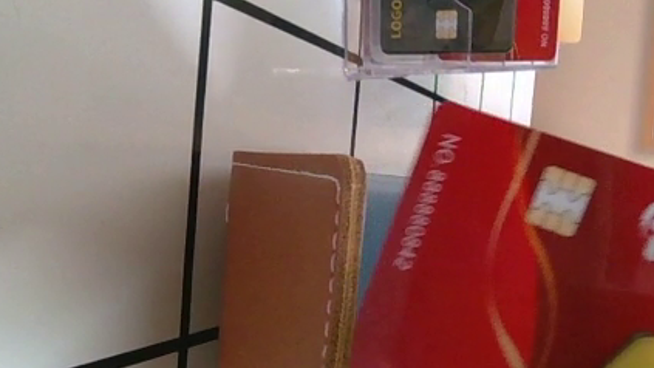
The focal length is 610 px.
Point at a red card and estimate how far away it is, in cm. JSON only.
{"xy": [538, 249], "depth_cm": 10.9}
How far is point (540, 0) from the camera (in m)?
0.267
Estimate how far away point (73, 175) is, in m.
0.137
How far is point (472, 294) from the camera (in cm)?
11.2
